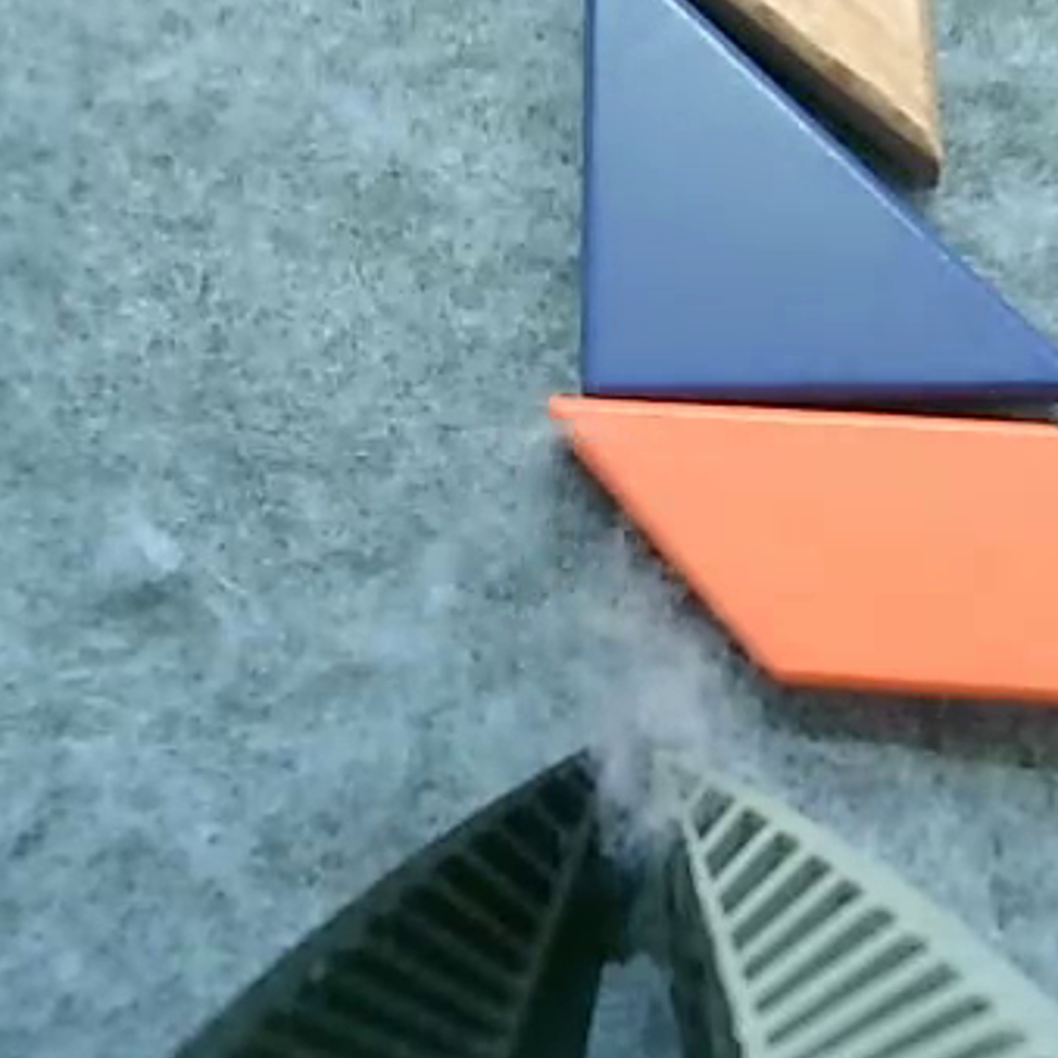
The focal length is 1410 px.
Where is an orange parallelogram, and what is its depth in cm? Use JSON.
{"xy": [872, 550], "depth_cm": 12.6}
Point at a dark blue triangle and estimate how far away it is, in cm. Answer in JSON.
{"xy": [756, 269], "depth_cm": 13.0}
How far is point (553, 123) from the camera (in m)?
0.142
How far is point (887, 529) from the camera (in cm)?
12.6
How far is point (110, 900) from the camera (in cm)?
13.5
